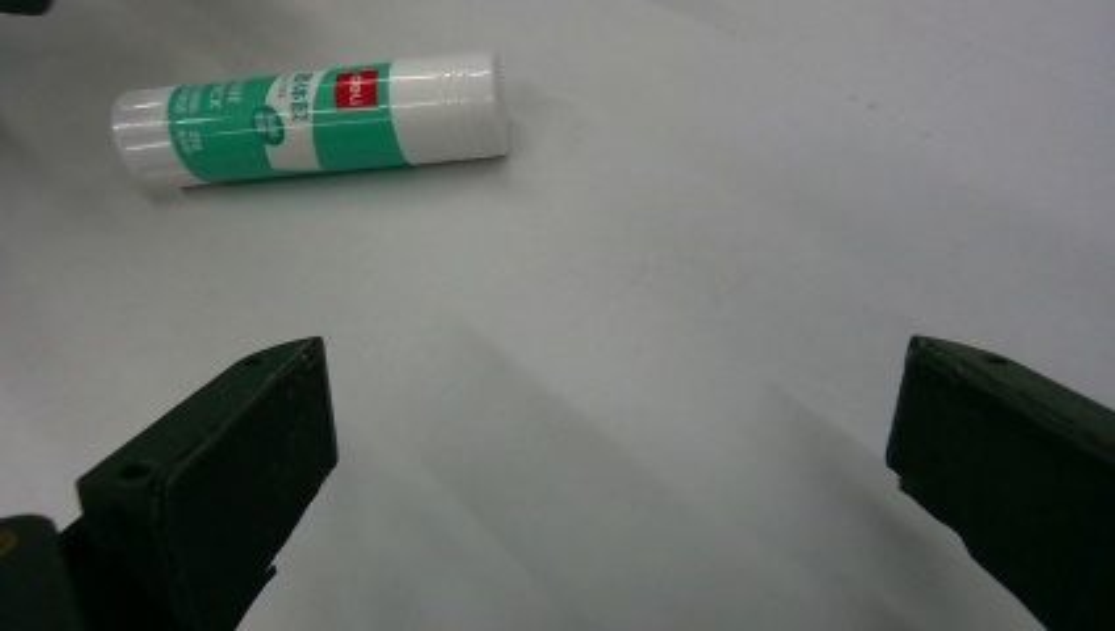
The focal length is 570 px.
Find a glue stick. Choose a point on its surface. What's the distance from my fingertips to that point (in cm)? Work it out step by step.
Where the fingertips would meet: at (601, 348), depth ≈ 11.2 cm
Glue stick: at (401, 111), depth ≈ 13.7 cm
Forward = object depth - fingertip depth = 13.7 - 11.2 = 2.5 cm
Right of the fingertips ≈ -4.6 cm
Down from the fingertips ≈ -5.5 cm
Straight-line distance = sqrt(forward^2 + right^2 + down^2) = sqrt(2.5^2 + (-4.6)^2 + (-5.5)^2) = 7.6 cm
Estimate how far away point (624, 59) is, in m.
0.169
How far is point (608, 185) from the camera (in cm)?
14.7
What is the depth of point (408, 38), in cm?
18.2
